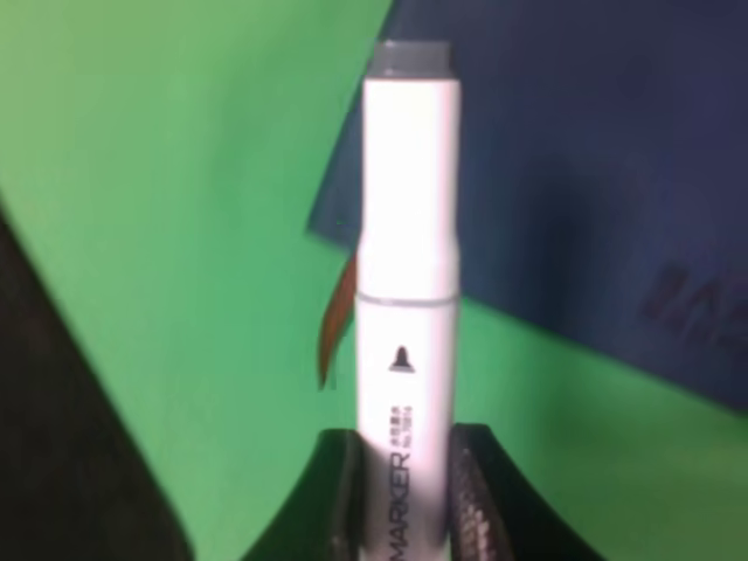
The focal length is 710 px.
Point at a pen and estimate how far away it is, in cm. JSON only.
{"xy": [408, 269], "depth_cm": 10.8}
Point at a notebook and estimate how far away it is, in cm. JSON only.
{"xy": [584, 140], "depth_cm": 20.8}
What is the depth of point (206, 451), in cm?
24.0
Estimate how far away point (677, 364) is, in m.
0.22
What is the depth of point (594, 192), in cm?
21.1
